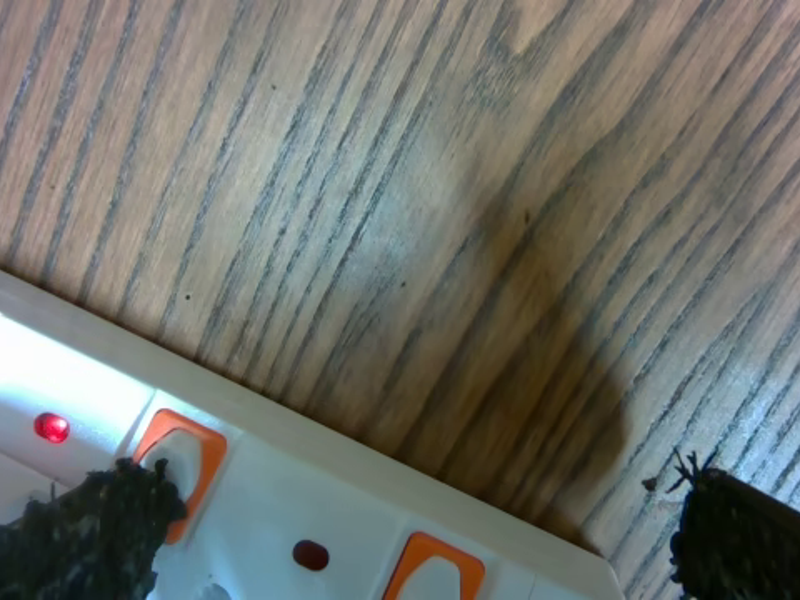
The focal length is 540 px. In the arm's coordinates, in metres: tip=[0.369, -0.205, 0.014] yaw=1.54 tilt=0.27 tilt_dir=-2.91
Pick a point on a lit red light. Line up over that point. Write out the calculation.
Lit red light: pixel (50, 429)
Going straight down, the gripper lands at: (436, 438)
Error right in the picture ≈ -0.071 m
Error up in the picture ≈ 0.009 m
Picture right, in the arm's axes = (cos(yaw), sin(yaw)) = (cos(1.54), sin(1.54)) = (0.031, 1.000)
Picture up, in the arm's axes = (-sin(yaw), cos(yaw)) = (-1.000, 0.031)
Move = error right × picture right + error up × picture up = -0.071 × (0.031, 1.000) + 0.009 × (-1.000, 0.031) = (-0.011, -0.071) m
Target = tip + move = (0.369, -0.205) + (-0.011, -0.071) = (0.358, -0.276) m
Length of the move = √((-0.011)² + (-0.071)²) = 0.072 m
Lined up already (within 0.02 m)? 0.072 ≥ 0.02, so no
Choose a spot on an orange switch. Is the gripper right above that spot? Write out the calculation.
Orange switch: pixel (174, 459)
Going straight down, the gripper lands at: (436, 438)
Error right in the picture ≈ -0.048 m
Error up in the picture ≈ 0.004 m
Picture right, in the arm's axes = (cos(yaw), sin(yaw)) = (cos(1.54), sin(1.54)) = (0.031, 1.000)
Picture up, in the arm's axes = (-sin(yaw), cos(yaw)) = (-1.000, 0.031)
Move = error right × picture right + error up × picture up = -0.048 × (0.031, 1.000) + 0.004 × (-1.000, 0.031) = (-0.005, -0.048) m
Target = tip + move = (0.369, -0.205) + (-0.005, -0.048) = (0.364, -0.253) m
Length of the move = √((-0.005)² + (-0.048)²) = 0.048 m
Lined up (within 0.02 m)? 0.048 ≥ 0.02, so no
